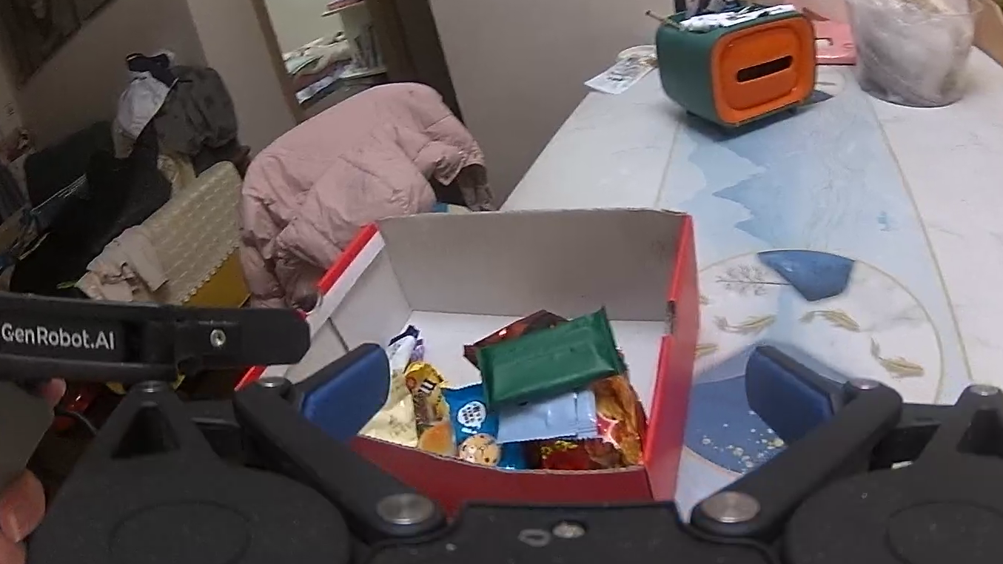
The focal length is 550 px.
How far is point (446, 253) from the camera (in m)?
0.47
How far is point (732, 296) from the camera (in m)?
0.45
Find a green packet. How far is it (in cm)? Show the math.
Position in the image: (552, 357)
Edges: (482, 383), (615, 341)
Apparent size = sqrt((615 - 482)^2 + (383 - 341)^2) = 139 px
Physical size ≈ 8.3 cm
Depth = focal length * physical size / apparent size = 550 * 8.3 / 139 = 32.8 cm
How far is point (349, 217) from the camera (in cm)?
95.8
